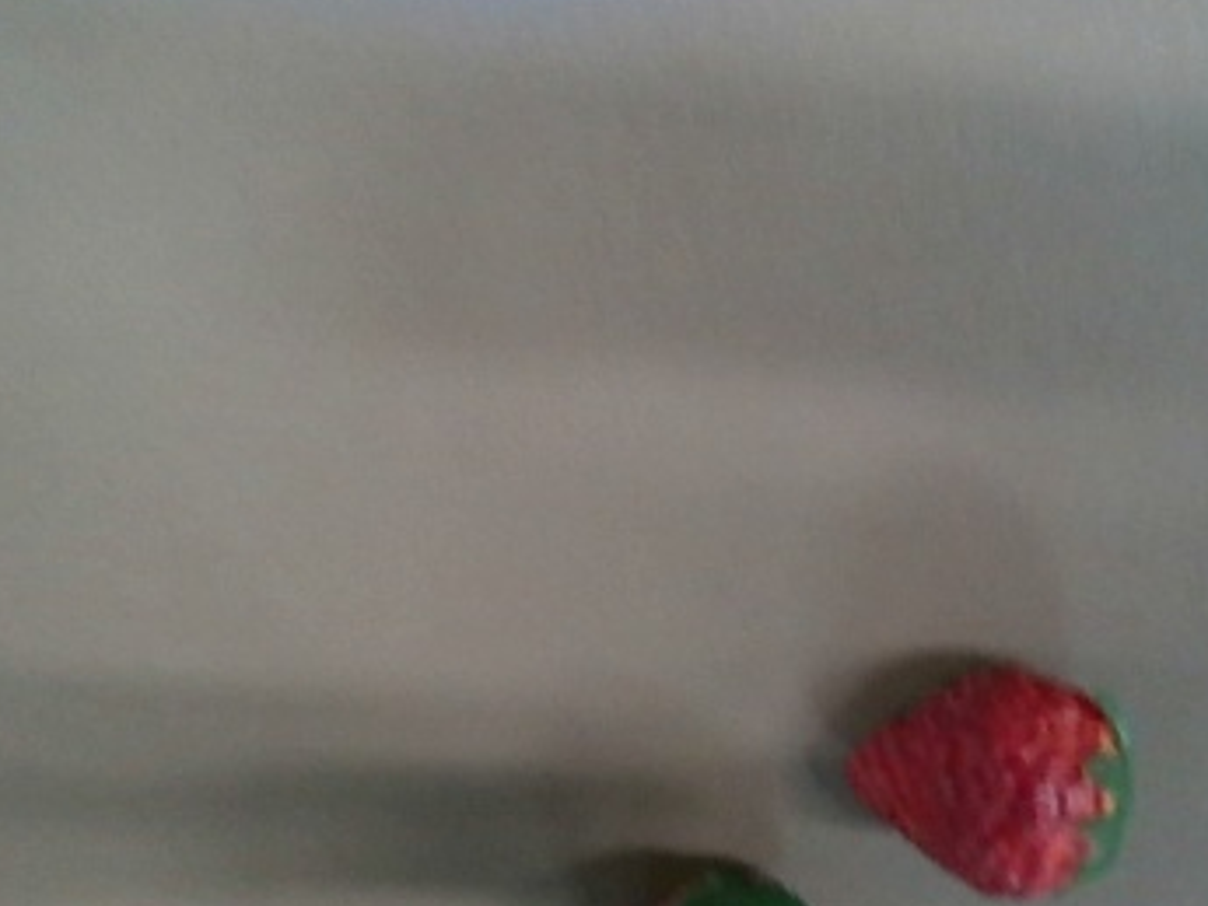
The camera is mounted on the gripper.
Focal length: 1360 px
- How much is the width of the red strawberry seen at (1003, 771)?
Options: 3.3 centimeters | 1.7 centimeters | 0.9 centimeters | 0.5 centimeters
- 3.3 centimeters
